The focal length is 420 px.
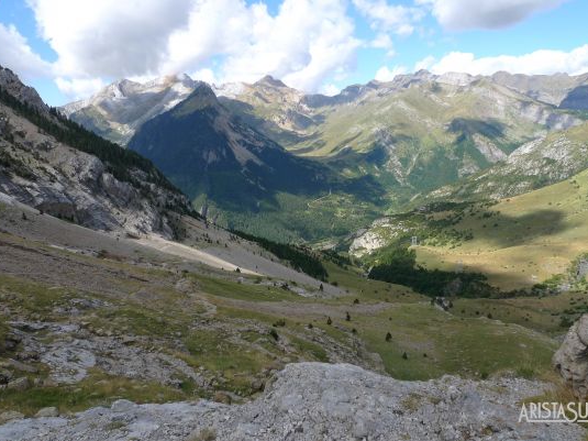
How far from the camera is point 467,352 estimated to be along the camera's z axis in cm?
5668

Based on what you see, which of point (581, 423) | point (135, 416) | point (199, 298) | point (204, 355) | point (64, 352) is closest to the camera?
point (581, 423)

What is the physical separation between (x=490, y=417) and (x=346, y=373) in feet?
24.3

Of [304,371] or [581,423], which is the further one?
[304,371]

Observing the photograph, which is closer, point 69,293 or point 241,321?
point 69,293

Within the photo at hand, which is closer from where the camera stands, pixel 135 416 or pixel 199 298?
pixel 135 416

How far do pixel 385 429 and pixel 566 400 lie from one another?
25.3 ft

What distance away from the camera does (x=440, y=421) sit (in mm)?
16398

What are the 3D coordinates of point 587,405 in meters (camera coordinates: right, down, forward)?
(11.38, 7.17, 16.10)

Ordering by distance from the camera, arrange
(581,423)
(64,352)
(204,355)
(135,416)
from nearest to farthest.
(581,423)
(135,416)
(64,352)
(204,355)

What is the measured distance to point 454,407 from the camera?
1712cm

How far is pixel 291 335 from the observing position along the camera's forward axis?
155 feet

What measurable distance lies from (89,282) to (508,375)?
43.6 meters

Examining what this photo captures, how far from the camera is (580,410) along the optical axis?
52.7 ft

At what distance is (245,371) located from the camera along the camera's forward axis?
3271 cm

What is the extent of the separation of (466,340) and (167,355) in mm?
46160

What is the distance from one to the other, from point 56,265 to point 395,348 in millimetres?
44997

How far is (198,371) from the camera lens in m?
30.9

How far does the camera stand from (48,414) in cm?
1995

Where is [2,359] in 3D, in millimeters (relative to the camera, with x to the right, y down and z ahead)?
(-16513, 7868, 24039)

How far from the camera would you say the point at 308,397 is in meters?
18.5

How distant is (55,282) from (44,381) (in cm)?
2367

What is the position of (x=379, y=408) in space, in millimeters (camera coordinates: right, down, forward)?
(3575, 7835, 17414)
